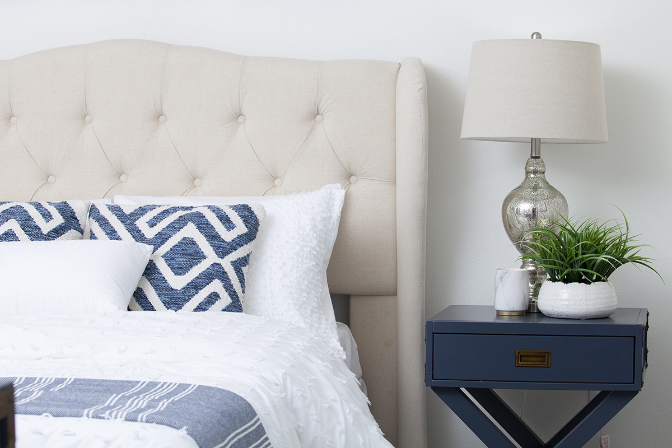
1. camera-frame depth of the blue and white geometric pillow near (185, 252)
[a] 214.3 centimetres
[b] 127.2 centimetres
a
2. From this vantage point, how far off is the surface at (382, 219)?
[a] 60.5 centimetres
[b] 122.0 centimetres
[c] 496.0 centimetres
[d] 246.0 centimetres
d
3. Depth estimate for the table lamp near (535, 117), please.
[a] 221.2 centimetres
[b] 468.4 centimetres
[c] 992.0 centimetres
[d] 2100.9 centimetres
a
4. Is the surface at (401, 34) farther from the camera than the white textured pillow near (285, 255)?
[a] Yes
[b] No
a
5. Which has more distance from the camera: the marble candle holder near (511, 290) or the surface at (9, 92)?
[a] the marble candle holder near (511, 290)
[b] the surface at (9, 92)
b
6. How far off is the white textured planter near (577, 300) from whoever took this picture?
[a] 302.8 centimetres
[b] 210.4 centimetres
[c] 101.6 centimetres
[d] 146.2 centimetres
b
